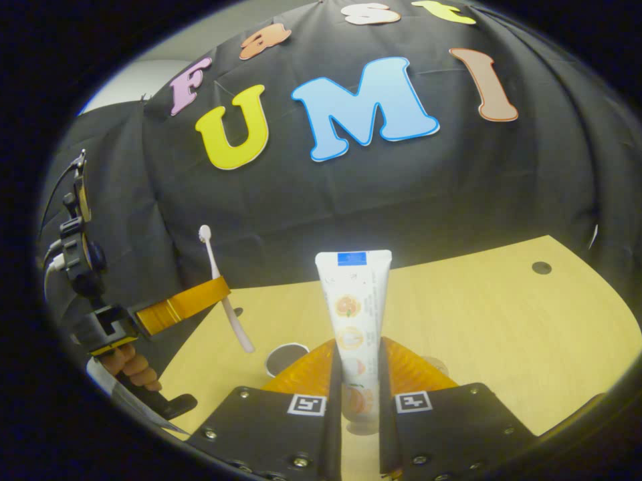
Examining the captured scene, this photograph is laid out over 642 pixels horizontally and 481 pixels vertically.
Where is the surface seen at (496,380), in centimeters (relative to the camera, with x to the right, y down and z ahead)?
(22.2, 21.6, 15.2)

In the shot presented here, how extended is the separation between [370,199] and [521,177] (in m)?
0.44

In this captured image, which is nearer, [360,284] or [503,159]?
[360,284]

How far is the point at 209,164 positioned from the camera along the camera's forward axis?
25.85 inches

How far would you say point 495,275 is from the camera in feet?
1.16

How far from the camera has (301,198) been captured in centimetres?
62.2

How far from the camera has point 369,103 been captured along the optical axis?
0.44 m

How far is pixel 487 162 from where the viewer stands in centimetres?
39.0

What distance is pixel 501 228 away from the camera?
44.3cm

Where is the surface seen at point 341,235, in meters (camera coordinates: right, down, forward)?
(0.059, -0.017, 0.629)

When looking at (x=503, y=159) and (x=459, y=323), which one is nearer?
(x=459, y=323)

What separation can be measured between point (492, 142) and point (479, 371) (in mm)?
569

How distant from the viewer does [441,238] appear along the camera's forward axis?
1.710ft

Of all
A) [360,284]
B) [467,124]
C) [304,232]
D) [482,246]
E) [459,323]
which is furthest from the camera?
[304,232]

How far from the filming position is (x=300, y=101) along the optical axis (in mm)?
505

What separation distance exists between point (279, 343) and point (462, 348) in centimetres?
35.4

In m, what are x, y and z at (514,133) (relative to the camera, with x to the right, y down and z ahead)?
(0.481, -0.332, 0.318)

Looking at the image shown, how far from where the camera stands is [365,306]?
0.328 feet

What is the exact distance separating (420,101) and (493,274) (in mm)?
505

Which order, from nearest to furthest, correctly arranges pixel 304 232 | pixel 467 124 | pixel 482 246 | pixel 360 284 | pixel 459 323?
pixel 360 284 → pixel 459 323 → pixel 467 124 → pixel 482 246 → pixel 304 232

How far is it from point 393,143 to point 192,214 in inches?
29.92

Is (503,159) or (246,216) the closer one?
(503,159)
